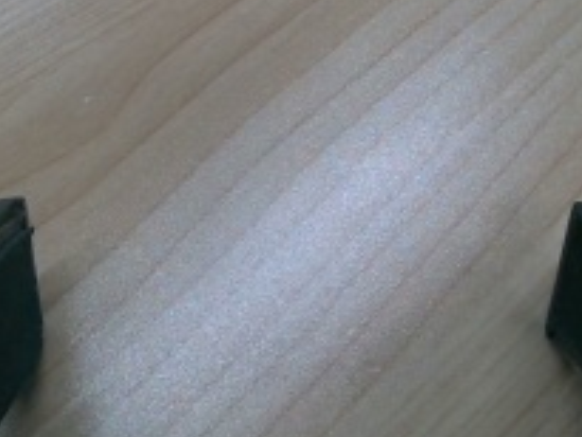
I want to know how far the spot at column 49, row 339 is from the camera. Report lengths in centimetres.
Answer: ~9.7 cm
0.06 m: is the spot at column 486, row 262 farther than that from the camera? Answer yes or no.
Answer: yes
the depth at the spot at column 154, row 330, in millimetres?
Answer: ~99 mm
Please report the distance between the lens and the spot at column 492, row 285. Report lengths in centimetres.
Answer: ~10.8 cm
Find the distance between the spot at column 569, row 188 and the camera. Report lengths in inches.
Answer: ~4.6 in
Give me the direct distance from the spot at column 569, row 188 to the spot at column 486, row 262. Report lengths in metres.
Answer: ~0.023 m
